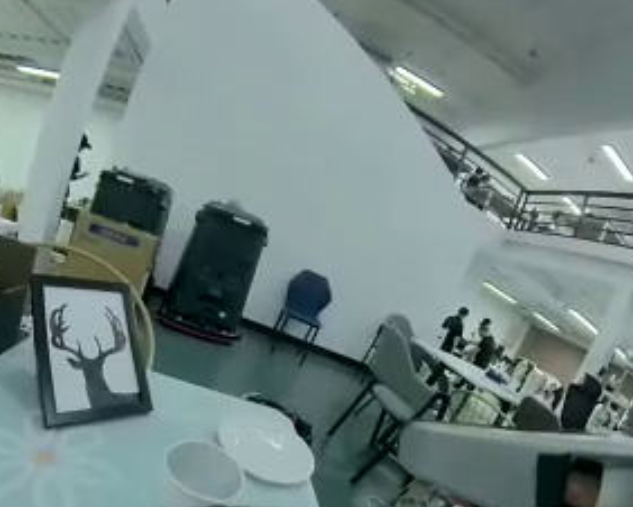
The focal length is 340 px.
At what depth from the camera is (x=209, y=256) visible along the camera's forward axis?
2468 millimetres

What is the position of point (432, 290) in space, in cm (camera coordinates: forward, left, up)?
(380.3, -127.0, -37.1)

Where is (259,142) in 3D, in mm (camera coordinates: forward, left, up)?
(3096, 481, 1016)

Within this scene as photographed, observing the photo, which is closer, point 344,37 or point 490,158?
point 344,37

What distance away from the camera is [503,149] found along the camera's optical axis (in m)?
5.47

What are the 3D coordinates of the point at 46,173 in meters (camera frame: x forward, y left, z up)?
(1.933, 1.817, 0.673)

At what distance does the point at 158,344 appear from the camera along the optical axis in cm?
201.5

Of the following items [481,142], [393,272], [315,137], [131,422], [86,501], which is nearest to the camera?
[86,501]

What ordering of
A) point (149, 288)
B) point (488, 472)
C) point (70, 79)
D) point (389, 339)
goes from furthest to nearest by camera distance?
point (149, 288)
point (70, 79)
point (389, 339)
point (488, 472)

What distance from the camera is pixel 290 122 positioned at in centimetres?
317.2

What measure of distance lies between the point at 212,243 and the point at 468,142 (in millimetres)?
4639

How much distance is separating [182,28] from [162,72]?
1.592 feet

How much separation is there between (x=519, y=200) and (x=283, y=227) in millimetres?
4533

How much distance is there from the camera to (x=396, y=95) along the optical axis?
350.7cm

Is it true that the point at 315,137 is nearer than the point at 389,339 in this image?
No

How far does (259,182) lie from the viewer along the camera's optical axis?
3115 mm

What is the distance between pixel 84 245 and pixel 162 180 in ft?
3.50

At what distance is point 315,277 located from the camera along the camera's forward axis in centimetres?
327.4

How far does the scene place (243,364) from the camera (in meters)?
2.34

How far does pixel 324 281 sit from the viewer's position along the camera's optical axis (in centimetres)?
329.9

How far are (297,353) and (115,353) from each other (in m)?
2.94

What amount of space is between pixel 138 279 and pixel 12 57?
4514 millimetres

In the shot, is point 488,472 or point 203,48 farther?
point 203,48
